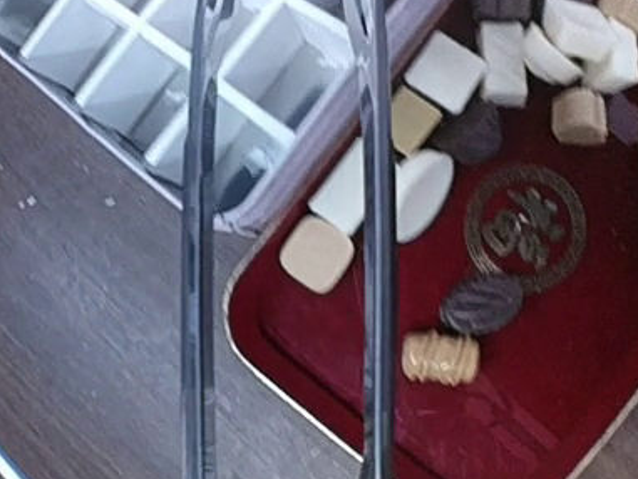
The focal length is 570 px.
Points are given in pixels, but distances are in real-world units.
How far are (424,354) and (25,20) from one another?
0.248 m

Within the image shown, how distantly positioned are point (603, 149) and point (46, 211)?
27.7 centimetres

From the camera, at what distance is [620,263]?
0.747 ft

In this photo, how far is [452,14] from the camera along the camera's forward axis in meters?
0.233

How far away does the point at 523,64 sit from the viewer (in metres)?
0.223

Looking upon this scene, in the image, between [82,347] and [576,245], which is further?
[82,347]

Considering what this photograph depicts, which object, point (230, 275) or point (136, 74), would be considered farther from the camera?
point (230, 275)

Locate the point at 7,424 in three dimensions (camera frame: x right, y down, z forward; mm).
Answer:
(-172, 105, 273)

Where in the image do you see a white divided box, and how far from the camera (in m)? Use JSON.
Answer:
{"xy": [91, 39], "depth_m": 0.251}

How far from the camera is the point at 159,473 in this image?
0.257 metres

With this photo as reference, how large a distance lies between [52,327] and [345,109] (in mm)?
185

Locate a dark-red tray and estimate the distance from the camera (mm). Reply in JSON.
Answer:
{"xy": [601, 382], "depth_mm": 226}

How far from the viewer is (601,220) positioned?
0.230m

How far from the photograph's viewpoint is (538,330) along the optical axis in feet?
0.761

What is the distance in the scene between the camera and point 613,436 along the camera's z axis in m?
0.225

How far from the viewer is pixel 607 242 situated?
9.03 inches

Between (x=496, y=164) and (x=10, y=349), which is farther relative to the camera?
(x=10, y=349)

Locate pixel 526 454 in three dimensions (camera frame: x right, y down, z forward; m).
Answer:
(0.093, 0.095, 0.229)

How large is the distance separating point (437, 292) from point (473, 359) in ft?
0.110
